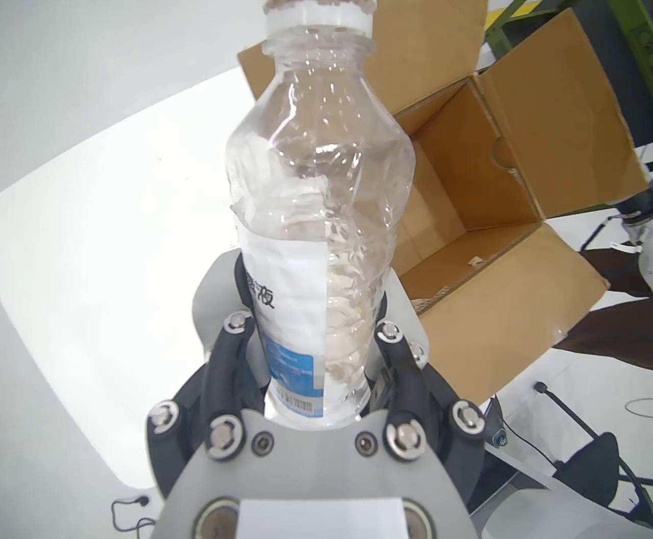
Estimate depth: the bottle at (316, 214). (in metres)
About 0.071 metres.
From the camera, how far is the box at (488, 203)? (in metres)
About 0.407 metres.
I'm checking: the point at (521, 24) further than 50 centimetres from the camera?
Yes.
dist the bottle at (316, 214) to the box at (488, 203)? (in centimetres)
About 45.7 centimetres.
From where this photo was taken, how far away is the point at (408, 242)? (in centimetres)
About 48.0 centimetres.
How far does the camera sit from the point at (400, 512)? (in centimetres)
About 4.6 centimetres.
